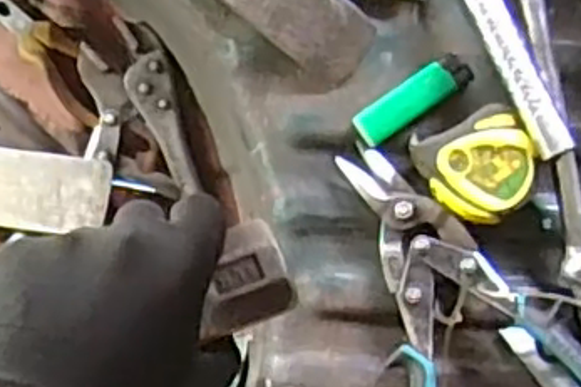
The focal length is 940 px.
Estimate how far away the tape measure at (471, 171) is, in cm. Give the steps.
Edges: (428, 189), (534, 147)
Physical span ≈ 7.1 cm
Span in the image = √((534 − 428)² + (189 − 147)²) = 114 px
Distance from the camera = focal length × physical span ÷ span in the image = 940 × 7.1 ÷ 114 = 58.5 cm
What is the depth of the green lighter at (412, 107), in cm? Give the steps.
Edges: (357, 139), (464, 63)
Physical span ≈ 8.4 cm
Span in the image = √((464 − 357)² + (139 − 63)²) = 131 px
Distance from the camera = focal length × physical span ÷ span in the image = 940 × 8.4 ÷ 131 = 60.3 cm
